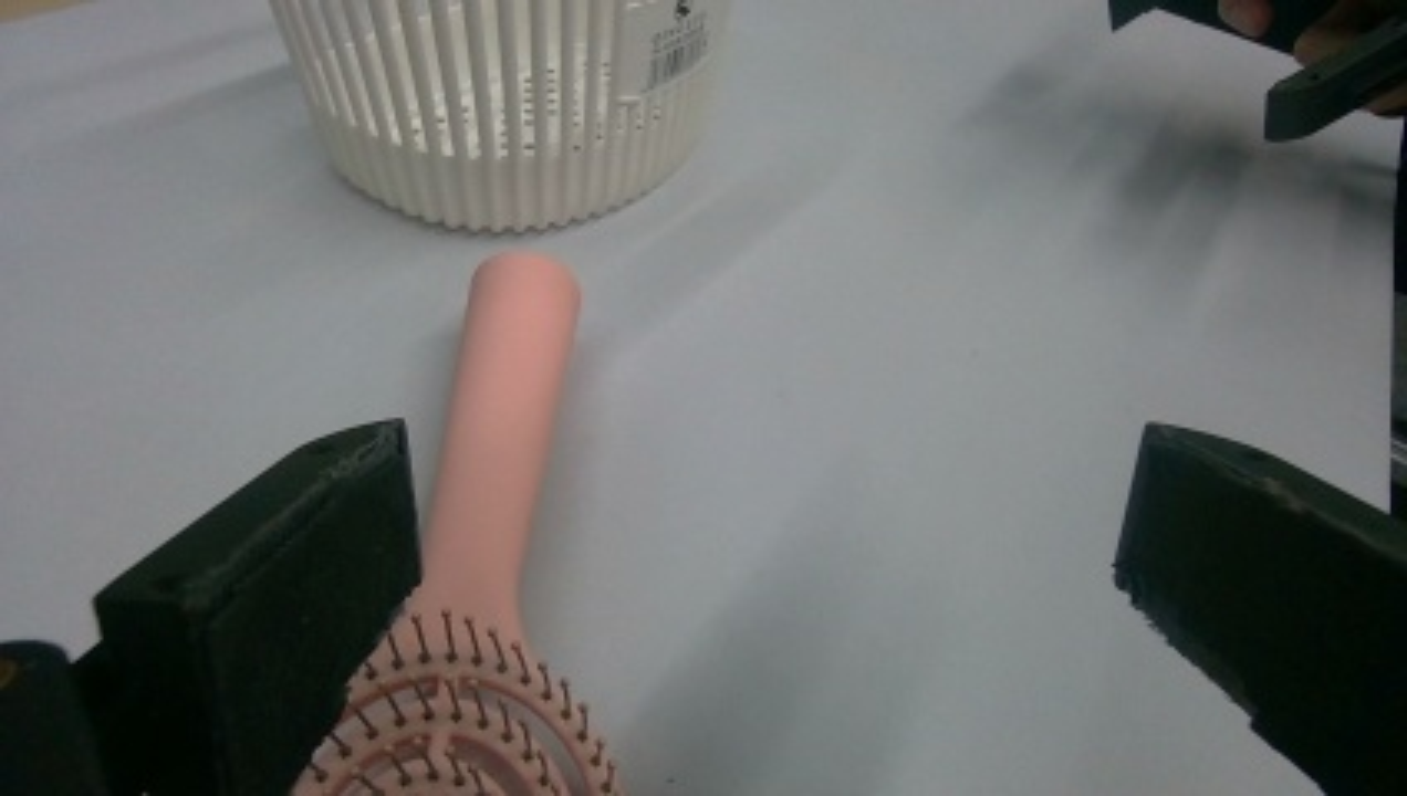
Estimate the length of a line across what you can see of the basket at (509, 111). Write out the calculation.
Actual span: about 12.9 cm
Edges: (313, 116), (705, 116)
Span in pixels = 705 - 313 = 392 px
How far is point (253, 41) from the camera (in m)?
0.29
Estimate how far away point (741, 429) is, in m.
0.21
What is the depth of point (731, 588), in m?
0.18
